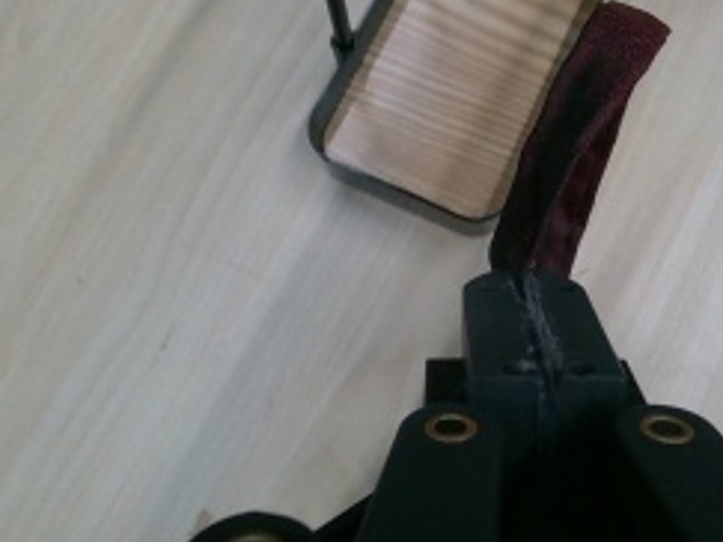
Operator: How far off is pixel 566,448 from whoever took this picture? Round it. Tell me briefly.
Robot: From the lens, pixel 566,448 is about 8 centimeters away.
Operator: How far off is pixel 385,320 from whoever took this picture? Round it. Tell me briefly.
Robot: From the lens, pixel 385,320 is about 30 centimeters away.
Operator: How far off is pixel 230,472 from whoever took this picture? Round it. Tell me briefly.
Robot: From the lens, pixel 230,472 is about 30 centimeters away.
